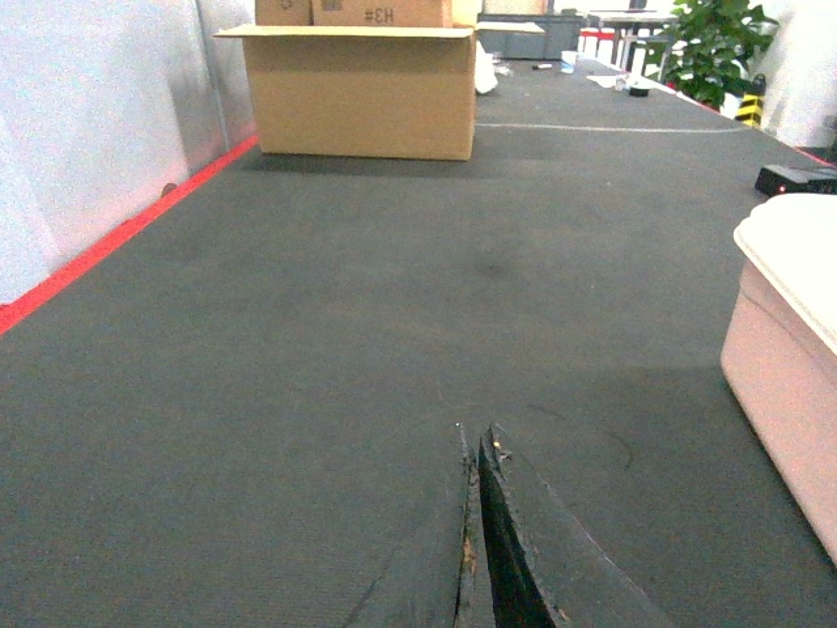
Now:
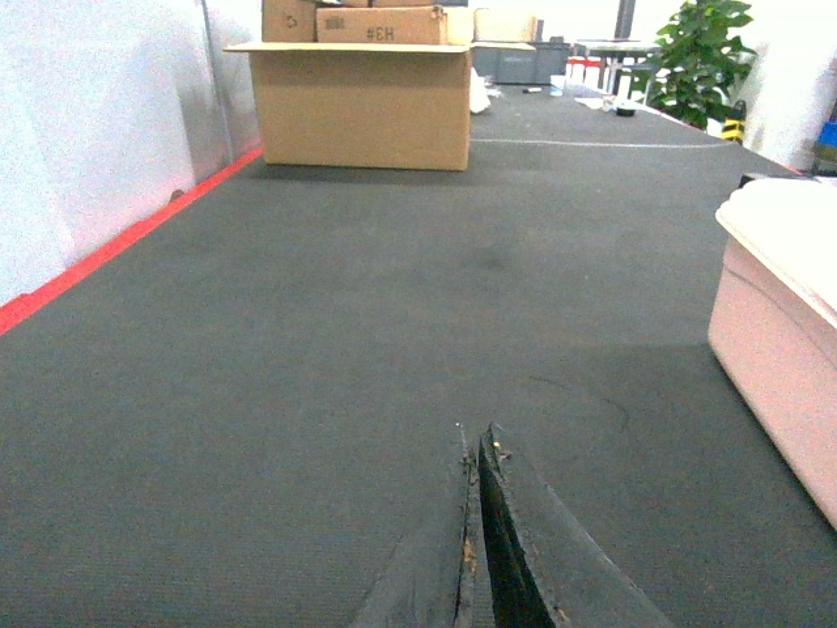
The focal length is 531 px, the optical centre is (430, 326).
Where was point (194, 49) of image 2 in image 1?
[185, 32]
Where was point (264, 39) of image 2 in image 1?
[258, 22]
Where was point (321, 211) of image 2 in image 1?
[317, 207]
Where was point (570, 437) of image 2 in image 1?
[570, 478]
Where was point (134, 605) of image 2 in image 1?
out of view
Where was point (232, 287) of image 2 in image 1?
[220, 296]
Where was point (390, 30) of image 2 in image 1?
[390, 11]
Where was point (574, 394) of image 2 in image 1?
[575, 426]
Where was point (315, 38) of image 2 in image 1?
[311, 21]
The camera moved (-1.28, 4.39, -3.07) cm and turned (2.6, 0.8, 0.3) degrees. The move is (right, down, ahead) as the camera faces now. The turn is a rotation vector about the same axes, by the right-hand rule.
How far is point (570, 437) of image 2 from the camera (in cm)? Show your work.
Match in image 1: (570, 478)
Lens distortion: small
Corrected for the turn = (570, 478) rotated by (-2.6, -0.8, -0.3) degrees = (565, 503)
Shift in y = 503 - 437 = 66 px
Pixels from centre = 503 - 326 = 177 px
Depth = (focal length · move down - pixels from centre · move ahead) / shift = (531 · 4.39 - 177 · (-3.07)) / 66 = (2331.09 - (-543.39)) / 66 = 2874.48 / 66 = 43.6 cm
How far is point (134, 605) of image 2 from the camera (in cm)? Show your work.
Match in image 1: out of view, so can't triangulate
Depth by eye ≈ 30.7 cm
